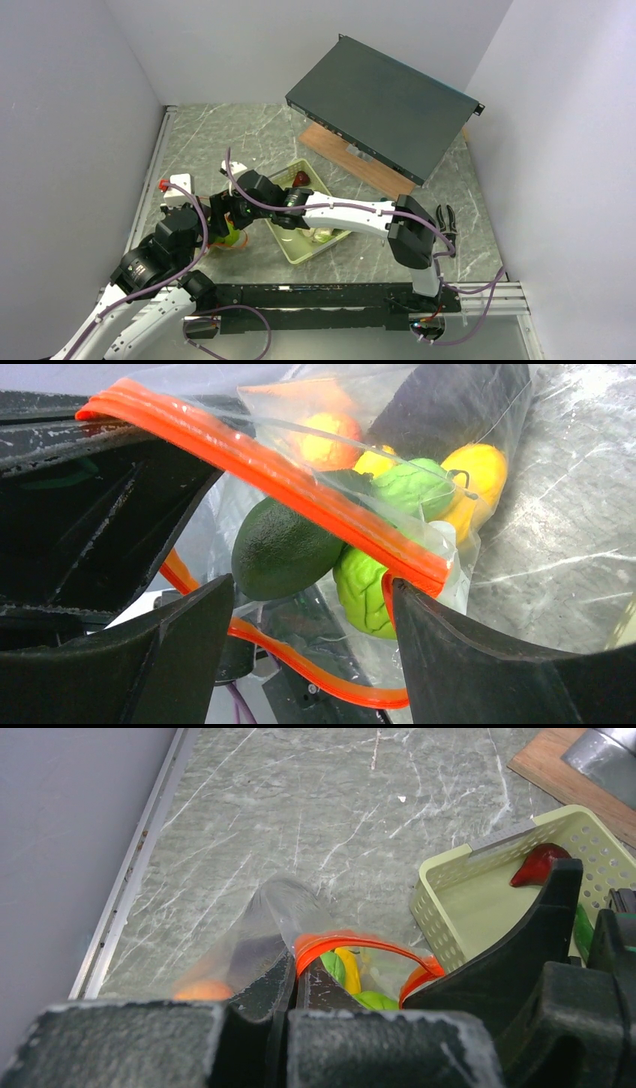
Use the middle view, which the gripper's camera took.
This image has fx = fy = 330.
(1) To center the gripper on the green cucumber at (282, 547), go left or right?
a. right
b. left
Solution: b
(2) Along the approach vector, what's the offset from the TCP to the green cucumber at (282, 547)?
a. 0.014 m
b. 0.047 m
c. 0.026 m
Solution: c
